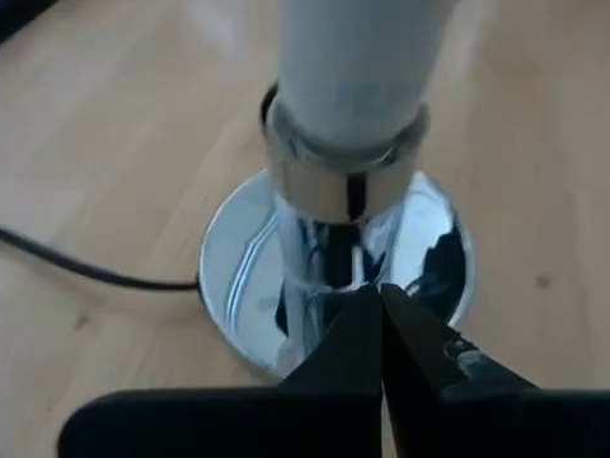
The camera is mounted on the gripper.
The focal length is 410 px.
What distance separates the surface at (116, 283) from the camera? 6.5 inches
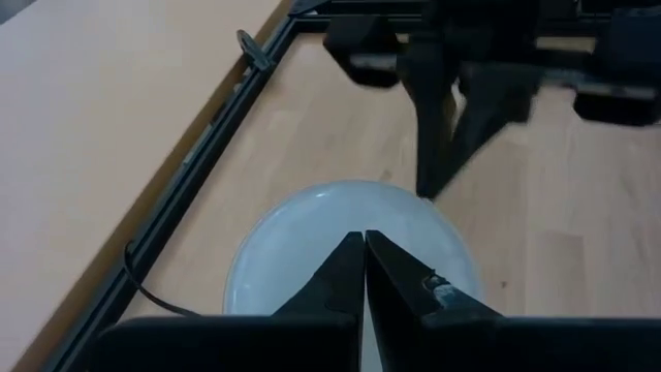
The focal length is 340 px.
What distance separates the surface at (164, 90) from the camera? 20.2 inches
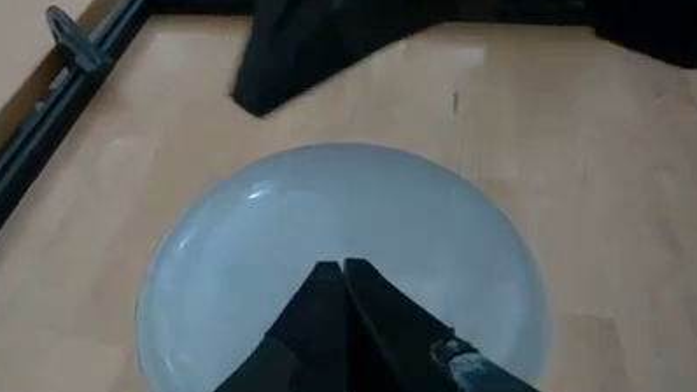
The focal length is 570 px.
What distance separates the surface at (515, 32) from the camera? 16.4 inches
